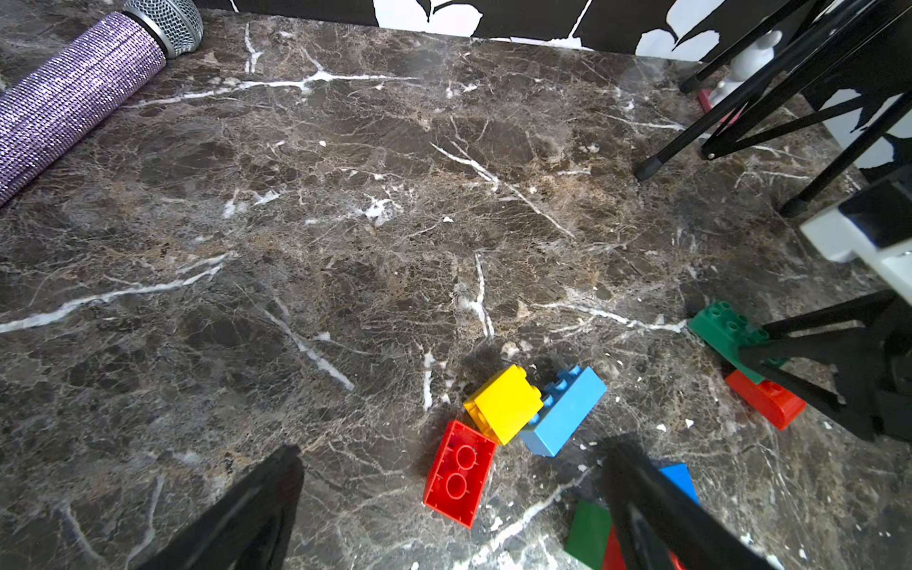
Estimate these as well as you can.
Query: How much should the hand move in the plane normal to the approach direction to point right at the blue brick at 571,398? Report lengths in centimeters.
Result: The in-plane displacement from the gripper axis to the blue brick at 571,398 amounts to 8.6 centimeters to the right and 8.3 centimeters down.
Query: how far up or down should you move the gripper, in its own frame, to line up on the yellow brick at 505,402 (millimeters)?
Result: The gripper's vertical error to the yellow brick at 505,402, expressed in its own frame, is 77 millimeters down.
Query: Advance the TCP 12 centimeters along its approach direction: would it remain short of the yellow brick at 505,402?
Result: no
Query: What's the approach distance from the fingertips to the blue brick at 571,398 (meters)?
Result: Approximately 0.100 meters.
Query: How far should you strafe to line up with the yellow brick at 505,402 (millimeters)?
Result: From here, 38 millimeters to the right.
